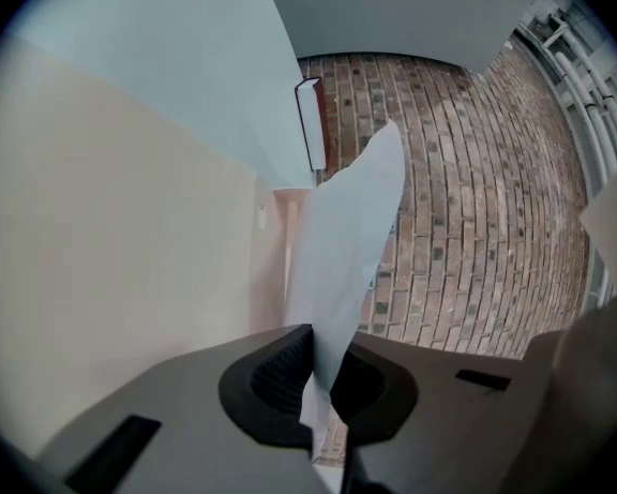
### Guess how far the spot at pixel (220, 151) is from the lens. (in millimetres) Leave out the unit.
123

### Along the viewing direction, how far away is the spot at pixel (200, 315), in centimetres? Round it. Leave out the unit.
11

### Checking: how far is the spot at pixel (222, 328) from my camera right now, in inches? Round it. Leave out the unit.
5

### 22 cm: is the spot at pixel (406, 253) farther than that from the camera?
Yep.

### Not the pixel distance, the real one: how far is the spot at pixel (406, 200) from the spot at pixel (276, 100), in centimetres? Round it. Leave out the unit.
48

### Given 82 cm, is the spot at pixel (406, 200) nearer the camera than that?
Yep.

